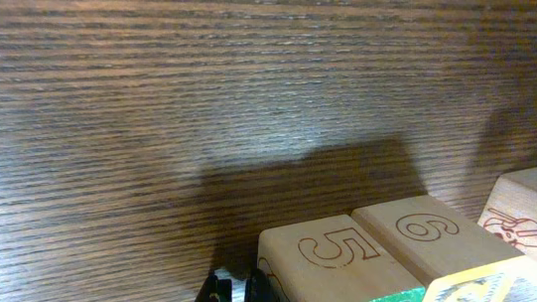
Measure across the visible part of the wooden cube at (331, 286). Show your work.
Real size ≈ 3.6 cm
Edges: (273, 286), (422, 286)
Size in the image = 422 − 273 = 149 px
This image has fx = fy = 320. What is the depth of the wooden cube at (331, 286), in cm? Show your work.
Depth = focal length × real size ÷ size in the image = 320 × 3.6 ÷ 149 = 7.7 cm
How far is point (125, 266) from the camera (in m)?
0.088
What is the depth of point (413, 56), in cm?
8.3
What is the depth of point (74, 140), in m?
0.070
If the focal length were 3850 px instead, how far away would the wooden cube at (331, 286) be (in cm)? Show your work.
Depth = focal length × real size ÷ size in the image = 3850 × 3.6 ÷ 149 = 93.0 cm
